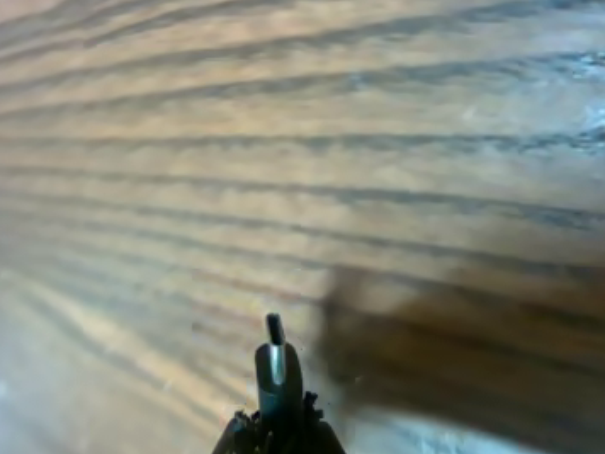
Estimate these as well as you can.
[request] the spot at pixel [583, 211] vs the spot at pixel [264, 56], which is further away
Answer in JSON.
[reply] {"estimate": "spot at pixel [264, 56]"}
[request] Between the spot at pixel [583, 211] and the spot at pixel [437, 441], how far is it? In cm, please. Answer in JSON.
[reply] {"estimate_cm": 4.9}
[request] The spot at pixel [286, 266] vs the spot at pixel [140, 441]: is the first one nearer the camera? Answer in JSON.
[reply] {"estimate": true}
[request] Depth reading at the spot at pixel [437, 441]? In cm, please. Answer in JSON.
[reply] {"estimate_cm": 9.6}
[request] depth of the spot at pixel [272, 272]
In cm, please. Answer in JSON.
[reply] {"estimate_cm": 10.6}
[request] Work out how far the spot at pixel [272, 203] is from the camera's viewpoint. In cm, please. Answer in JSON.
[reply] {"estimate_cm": 10.0}
